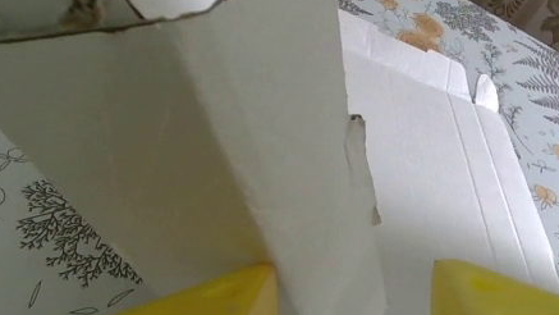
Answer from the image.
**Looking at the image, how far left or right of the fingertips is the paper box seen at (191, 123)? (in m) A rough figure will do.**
Approximately 0.02 meters to the left.

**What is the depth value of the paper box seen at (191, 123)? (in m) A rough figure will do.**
0.06 meters.

